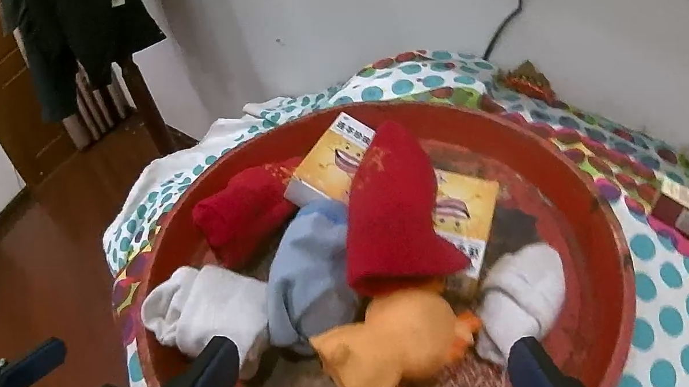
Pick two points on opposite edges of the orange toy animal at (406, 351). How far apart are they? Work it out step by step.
Real size ≈ 4.8 cm
Opposite edges: (371, 300), (425, 379)
Apparent size = √((425 − 371)² + (379 − 300)²) = 96 px
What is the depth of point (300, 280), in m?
0.173
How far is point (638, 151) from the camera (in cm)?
29.3
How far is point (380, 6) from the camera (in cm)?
43.6
